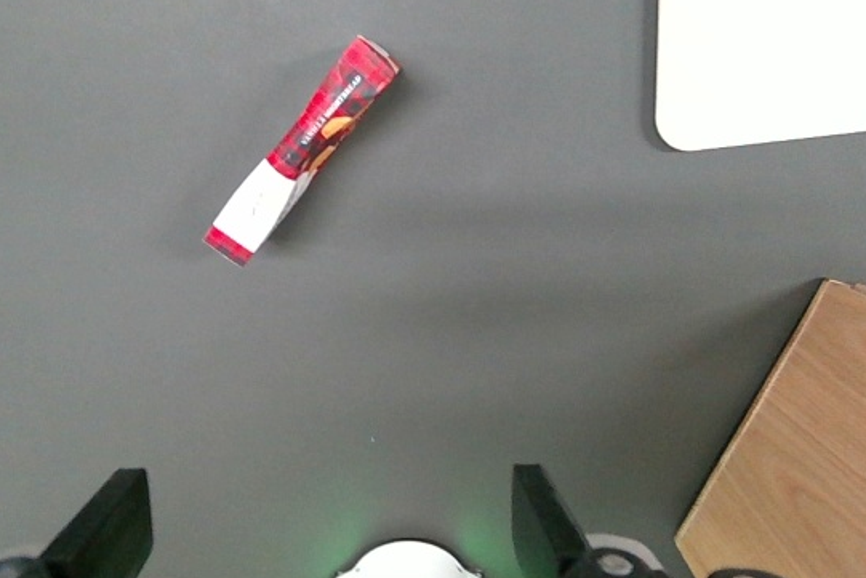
1. I'm about to grab the red cookie box. How wide is it, in millimetres? Answer in JSON.
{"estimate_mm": 41}
2. Let me know the length of the red cookie box. Measure in millimetres. Answer in JSON.
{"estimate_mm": 234}
